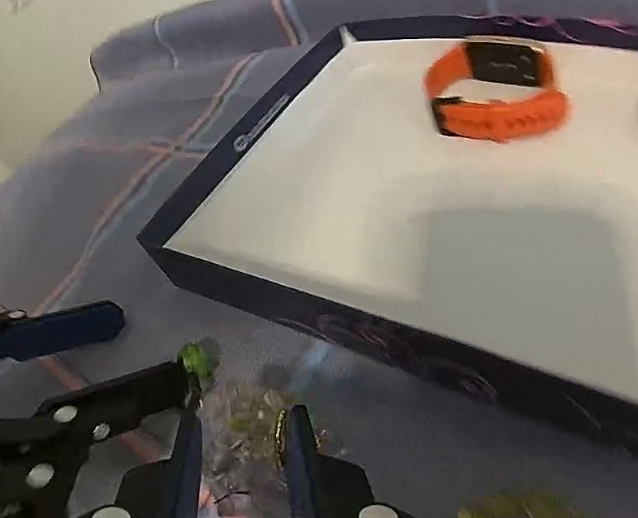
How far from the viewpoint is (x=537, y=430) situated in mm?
124

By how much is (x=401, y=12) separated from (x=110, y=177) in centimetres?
23.6

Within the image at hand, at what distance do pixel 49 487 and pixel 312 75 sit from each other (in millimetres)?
242

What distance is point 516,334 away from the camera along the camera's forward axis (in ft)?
0.48

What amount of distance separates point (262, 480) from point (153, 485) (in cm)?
6.5

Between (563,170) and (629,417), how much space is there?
0.378ft

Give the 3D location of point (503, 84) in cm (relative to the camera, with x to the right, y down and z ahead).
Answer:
(9.6, -8.9, 23.1)

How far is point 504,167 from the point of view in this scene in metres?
0.20

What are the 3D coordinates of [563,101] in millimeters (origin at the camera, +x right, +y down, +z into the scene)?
(107, -68, 190)

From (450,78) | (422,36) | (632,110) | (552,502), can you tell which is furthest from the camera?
(422,36)

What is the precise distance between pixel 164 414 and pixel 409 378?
90 mm

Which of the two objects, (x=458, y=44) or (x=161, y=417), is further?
(x=458, y=44)

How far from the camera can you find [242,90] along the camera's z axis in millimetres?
330

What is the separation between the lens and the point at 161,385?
0.16 m

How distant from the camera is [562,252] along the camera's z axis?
0.522 feet

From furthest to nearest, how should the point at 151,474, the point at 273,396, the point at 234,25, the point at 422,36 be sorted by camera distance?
the point at 234,25
the point at 422,36
the point at 273,396
the point at 151,474

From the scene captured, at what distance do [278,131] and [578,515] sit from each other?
0.21 meters

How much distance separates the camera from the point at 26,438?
0.12 m

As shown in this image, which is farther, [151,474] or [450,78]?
[450,78]

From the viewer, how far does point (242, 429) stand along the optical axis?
6.11 inches

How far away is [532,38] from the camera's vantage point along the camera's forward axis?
22.2cm

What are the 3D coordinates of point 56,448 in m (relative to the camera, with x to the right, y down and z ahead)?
(-0.077, 0.056, 0.125)

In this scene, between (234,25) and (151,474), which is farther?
(234,25)
